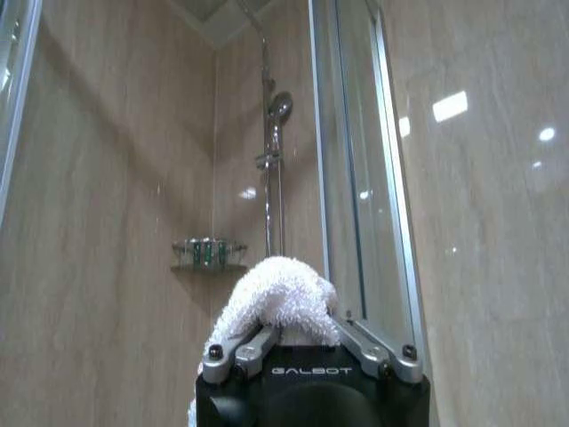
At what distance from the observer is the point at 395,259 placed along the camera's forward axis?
2.646ft

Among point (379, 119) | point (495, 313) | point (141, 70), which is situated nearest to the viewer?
point (495, 313)

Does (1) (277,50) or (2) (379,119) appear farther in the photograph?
(1) (277,50)

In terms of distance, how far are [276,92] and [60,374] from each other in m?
1.056

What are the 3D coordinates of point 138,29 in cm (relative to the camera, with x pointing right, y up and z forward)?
(-64.4, 60.3, 123.2)

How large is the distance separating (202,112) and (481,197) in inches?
47.84

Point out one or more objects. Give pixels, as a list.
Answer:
- towel [280,298]

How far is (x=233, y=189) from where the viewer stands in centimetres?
132.6

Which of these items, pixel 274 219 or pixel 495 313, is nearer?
pixel 495 313

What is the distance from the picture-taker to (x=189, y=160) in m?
1.329

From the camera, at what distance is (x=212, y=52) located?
1595 mm

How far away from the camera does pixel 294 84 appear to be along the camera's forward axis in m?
1.225

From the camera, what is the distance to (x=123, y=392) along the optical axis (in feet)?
2.982

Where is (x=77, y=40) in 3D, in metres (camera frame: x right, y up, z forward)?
(-0.748, 0.472, 1.021)

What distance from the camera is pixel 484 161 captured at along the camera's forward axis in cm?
78.5

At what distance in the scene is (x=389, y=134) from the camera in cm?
92.3

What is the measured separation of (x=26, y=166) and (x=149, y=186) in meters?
0.376

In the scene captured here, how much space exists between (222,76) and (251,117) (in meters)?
0.341
